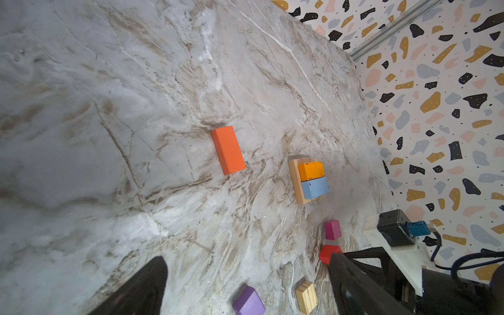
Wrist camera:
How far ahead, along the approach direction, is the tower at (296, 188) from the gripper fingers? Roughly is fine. 21 cm.
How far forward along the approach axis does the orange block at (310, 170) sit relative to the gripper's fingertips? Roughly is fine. 22 cm.
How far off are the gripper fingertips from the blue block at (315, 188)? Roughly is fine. 25 cm.
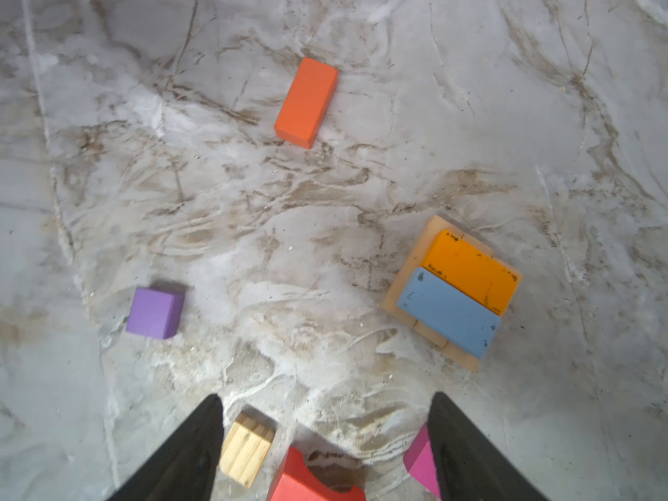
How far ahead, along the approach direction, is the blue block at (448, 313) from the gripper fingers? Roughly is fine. 8 cm.
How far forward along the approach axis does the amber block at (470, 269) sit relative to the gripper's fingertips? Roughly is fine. 10 cm.
